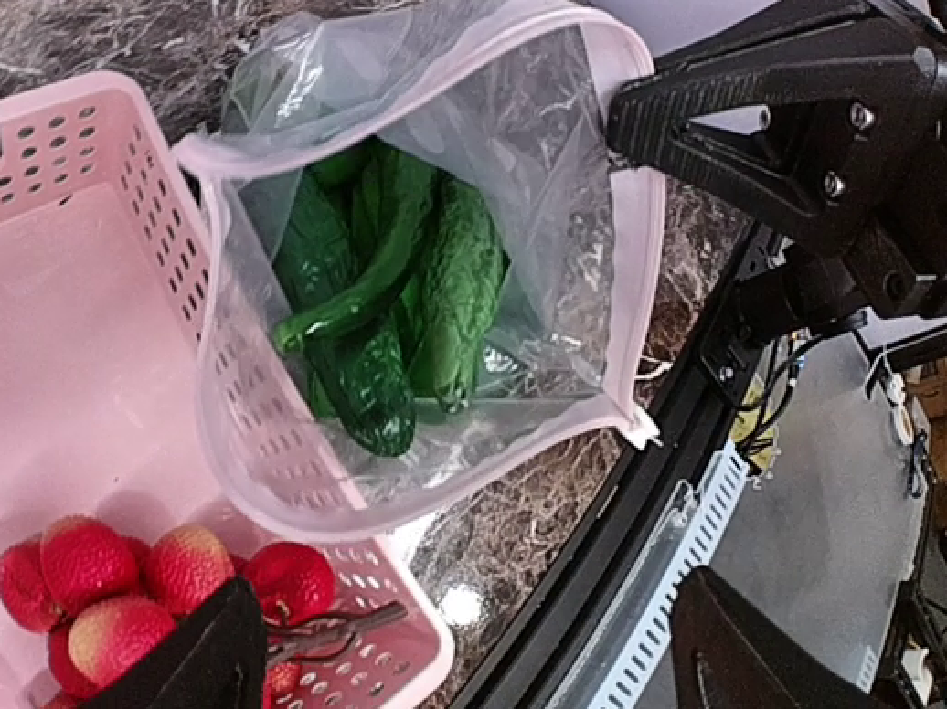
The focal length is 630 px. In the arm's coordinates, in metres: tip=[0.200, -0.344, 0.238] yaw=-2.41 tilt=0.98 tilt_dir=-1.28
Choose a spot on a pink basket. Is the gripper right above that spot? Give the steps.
Pink basket: at (46, 273)
Going straight down, the gripper lands at: (219, 558)
Gap right in the picture: about -0.104 m
Gap up in the picture: about 0.123 m
Picture right, in the arm's axes = (cos(yaw), sin(yaw)) = (cos(-2.41), sin(-2.41)) = (-0.744, -0.668)
Picture up, in the arm's axes = (-sin(yaw), cos(yaw)) = (0.668, -0.744)
Move = gap right * picture right + gap up * picture up = -0.104 * (-0.744, -0.668) + 0.123 * (0.668, -0.744) = (0.160, -0.022) m
New position = tip + move = (0.200, -0.344) + (0.160, -0.022) = (0.360, -0.366) m
Distance to move = sqrt(0.160^2 + (-0.022)^2) = 0.162 m
Lined up (within 0.02 m)? 0.162 >= 0.02, so no
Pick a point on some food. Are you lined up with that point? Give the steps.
Food: at (22, 589)
Going straight down, the gripper lands at: (219, 558)
Gap right in the picture: about -0.089 m
Gap up in the picture: about -0.023 m
Picture right, in the arm's axes = (cos(yaw), sin(yaw)) = (cos(-2.41), sin(-2.41)) = (-0.744, -0.668)
Picture up, in the arm's axes = (-sin(yaw), cos(yaw)) = (0.668, -0.744)
Move = gap right * picture right + gap up * picture up = -0.089 * (-0.744, -0.668) + (-0.023) * (0.668, -0.744) = (0.051, 0.077) m
New position = tip + move = (0.200, -0.344) + (0.051, 0.077) = (0.251, -0.267) m
Distance to move = sqrt(0.051^2 + 0.077^2) = 0.092 m
Lined up (within 0.02 m)? 0.092 >= 0.02, so no
